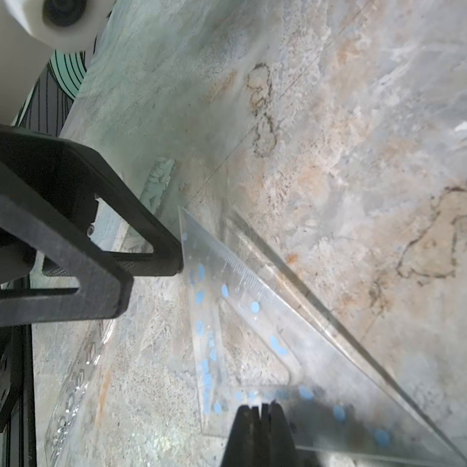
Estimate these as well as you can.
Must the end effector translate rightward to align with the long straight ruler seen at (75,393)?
Nope.

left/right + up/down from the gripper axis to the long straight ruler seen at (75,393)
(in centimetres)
Left by 12.1 centimetres, down by 8.9 centimetres.

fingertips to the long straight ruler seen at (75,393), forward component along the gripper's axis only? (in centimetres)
~8.1 centimetres.

